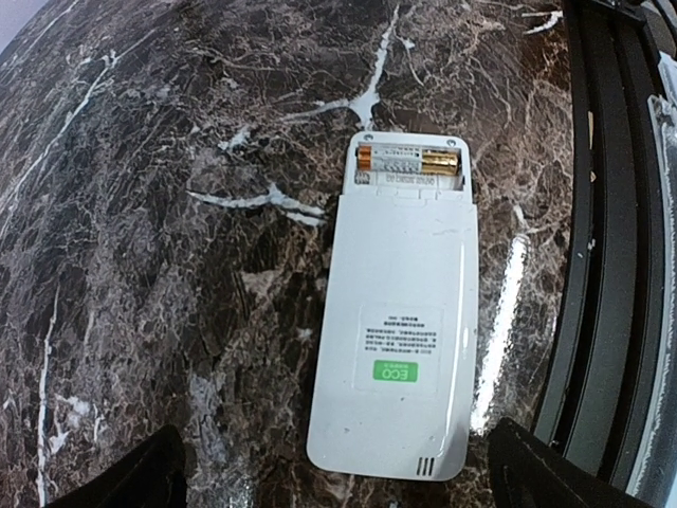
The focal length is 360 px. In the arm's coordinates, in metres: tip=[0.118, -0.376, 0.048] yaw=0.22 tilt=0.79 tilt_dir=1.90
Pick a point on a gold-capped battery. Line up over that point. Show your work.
Gold-capped battery: at (377, 156)
Going straight down, the gripper lands at: (344, 439)
Gap right in the picture ~ 0.016 m
Gap up in the picture ~ 0.109 m
Picture right, in the arm's axes = (cos(yaw), sin(yaw)) = (cos(0.22), sin(0.22)) = (0.976, 0.218)
Picture up, in the arm's axes = (-sin(yaw), cos(yaw)) = (-0.218, 0.976)
Move = gap right * picture right + gap up * picture up = 0.016 * (0.976, 0.218) + 0.109 * (-0.218, 0.976) = (-0.008, 0.110) m
New position = tip + move = (0.118, -0.376) + (-0.008, 0.110) = (0.110, -0.266) m
Distance to move = sqrt((-0.008)**2 + 0.110**2) = 0.110 m
Already lined up (within 0.02 m)? 0.110 >= 0.02, so no
